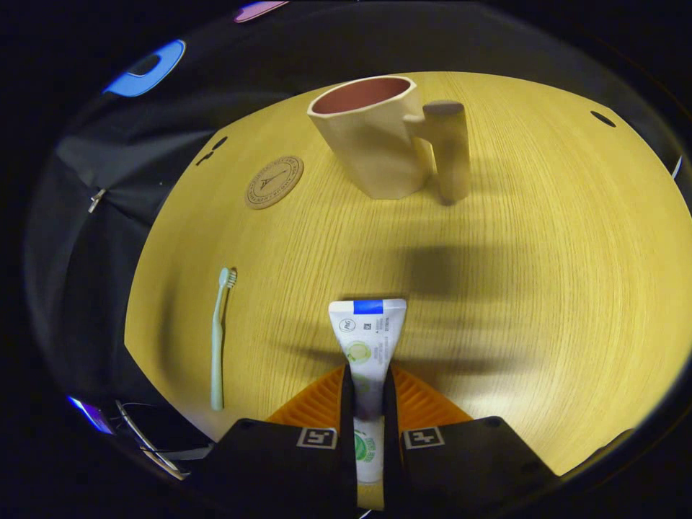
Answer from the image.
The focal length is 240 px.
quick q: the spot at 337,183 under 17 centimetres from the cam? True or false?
false
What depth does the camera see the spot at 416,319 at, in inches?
5.5 inches from the camera.
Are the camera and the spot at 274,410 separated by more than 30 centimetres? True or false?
false
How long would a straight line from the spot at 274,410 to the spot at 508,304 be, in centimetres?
roughly 20.4 centimetres
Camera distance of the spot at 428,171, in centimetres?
That's 16.9 centimetres.
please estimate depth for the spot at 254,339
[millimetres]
Estimated at 188 millimetres.
